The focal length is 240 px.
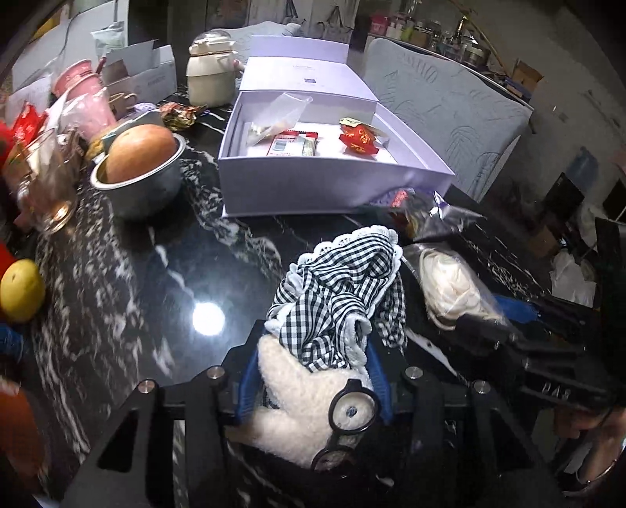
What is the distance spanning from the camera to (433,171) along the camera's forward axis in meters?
0.193

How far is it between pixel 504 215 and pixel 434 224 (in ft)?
7.611

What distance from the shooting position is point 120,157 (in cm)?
13.4

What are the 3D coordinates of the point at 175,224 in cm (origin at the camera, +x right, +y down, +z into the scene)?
(-12.3, -3.6, 18.9)

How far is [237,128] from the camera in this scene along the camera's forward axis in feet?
0.834

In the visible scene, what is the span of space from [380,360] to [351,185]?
150mm

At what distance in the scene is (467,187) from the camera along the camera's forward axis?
1.531 feet

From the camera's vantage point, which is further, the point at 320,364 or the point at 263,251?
the point at 263,251

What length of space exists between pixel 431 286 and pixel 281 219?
0.445 feet

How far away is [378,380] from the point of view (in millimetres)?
83

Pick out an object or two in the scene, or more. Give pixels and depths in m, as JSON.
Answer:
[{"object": "black marble tabletop", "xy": [156, 274], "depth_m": 0.158}]

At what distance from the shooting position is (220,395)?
0.225 ft

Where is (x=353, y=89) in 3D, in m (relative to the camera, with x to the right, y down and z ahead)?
(0.070, -0.298, 0.325)

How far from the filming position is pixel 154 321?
0.137 m

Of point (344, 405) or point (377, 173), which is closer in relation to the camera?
point (344, 405)

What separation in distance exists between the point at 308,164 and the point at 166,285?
0.142 meters

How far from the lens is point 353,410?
0.261ft

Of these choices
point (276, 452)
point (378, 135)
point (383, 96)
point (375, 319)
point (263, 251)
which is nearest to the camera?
point (276, 452)
